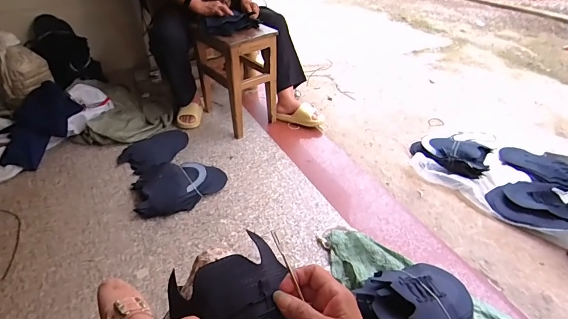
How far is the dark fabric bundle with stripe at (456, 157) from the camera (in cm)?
144.5
